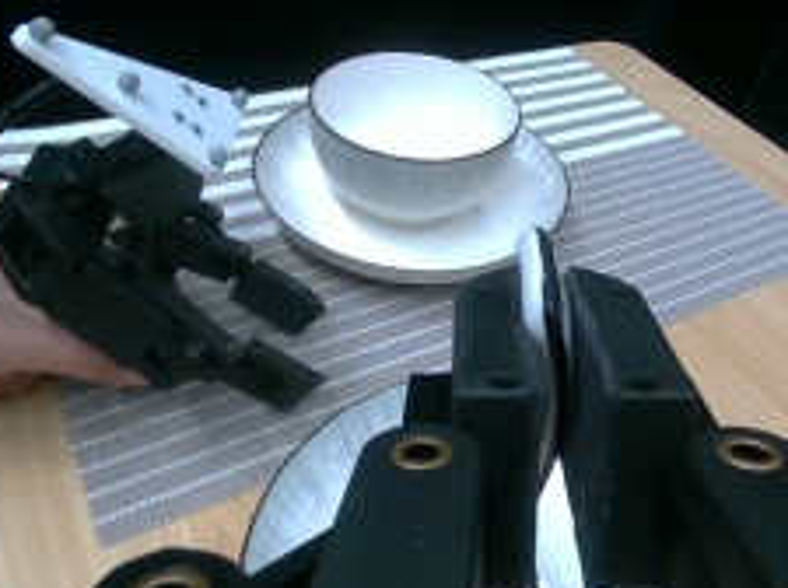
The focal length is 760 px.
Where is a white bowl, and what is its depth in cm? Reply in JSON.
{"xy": [418, 117], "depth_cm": 45.0}
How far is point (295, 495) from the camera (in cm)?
27.1
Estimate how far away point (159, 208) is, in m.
0.28
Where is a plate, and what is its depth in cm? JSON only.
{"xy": [320, 208], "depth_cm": 43.6}
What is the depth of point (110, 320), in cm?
27.2
